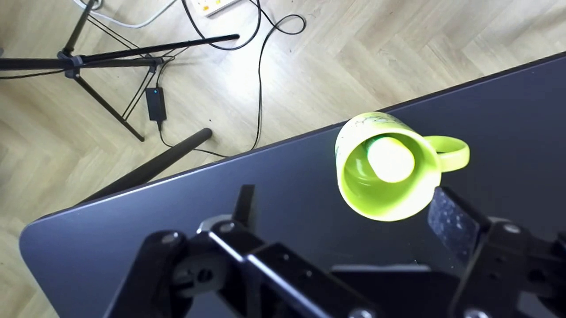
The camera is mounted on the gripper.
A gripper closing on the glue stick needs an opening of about 3.1 cm.
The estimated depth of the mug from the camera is 31.2 cm.
